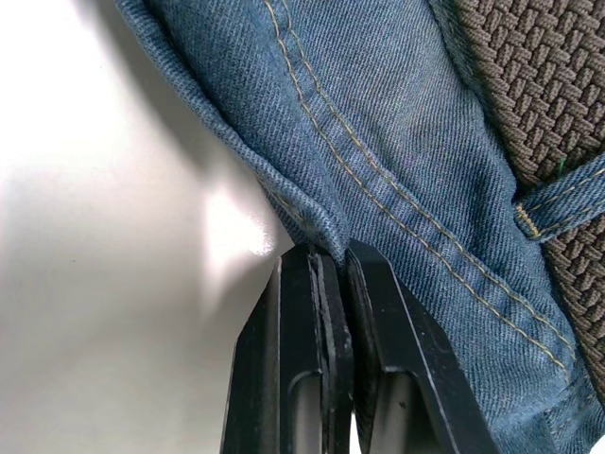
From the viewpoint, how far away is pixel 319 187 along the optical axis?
0.270 feet

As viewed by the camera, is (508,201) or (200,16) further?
(508,201)

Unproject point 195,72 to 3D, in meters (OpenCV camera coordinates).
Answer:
(-0.023, -0.033, 0.082)

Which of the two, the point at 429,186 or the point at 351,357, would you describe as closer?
the point at 351,357

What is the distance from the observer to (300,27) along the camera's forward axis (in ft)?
0.323

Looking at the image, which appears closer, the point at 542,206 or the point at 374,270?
the point at 374,270

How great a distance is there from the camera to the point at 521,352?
9.3cm

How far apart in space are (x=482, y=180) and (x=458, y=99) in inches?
1.02

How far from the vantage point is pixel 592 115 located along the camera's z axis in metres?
0.102

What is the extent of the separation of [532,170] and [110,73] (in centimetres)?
11.7

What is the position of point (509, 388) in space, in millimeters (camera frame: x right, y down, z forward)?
(51, 40, 89)

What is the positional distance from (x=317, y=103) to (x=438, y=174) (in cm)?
4.0

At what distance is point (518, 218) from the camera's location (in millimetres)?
108

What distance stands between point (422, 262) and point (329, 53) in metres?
0.061

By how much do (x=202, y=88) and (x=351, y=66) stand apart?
43mm

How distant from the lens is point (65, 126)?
8.6 centimetres

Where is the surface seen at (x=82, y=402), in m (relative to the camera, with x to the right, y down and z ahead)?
(-0.052, 0.042, 0.087)

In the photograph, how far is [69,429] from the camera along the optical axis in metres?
0.086

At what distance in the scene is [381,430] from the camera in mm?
63

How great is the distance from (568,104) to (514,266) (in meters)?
0.048

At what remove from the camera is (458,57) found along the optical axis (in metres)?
0.112
